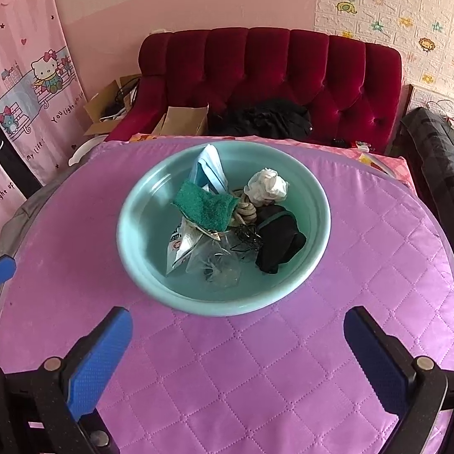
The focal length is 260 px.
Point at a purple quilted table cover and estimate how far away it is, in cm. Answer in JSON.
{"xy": [262, 398], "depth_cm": 26.7}
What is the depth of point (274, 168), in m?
0.38
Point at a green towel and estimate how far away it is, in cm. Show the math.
Pixel: (211, 211)
Edges: (176, 195), (230, 217)
Apparent size = sqrt((230 - 176)^2 + (217 - 195)^2) = 58 px
Actual size ≈ 7.1 cm
Distance from the camera = focal length * actual size / apparent size = 260 * 7.1 / 58 = 31.8 cm
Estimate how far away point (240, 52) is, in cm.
92.1
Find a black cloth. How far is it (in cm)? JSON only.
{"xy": [276, 118], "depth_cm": 93.2}
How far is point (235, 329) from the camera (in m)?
0.32
